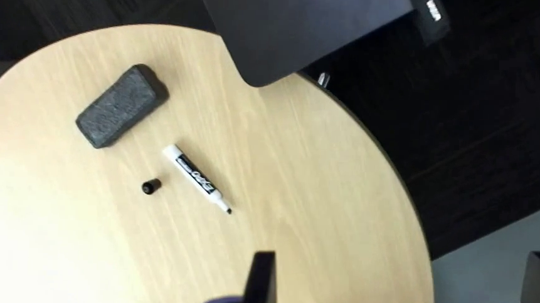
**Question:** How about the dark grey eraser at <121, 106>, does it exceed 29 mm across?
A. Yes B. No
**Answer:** A

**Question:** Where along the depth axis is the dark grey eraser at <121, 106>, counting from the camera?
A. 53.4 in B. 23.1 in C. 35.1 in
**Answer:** B

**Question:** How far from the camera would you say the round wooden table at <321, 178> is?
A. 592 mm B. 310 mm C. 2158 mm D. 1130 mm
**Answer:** A

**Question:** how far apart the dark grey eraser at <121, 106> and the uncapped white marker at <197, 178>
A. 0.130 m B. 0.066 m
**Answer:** A

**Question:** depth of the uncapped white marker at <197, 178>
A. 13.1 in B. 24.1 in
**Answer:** B

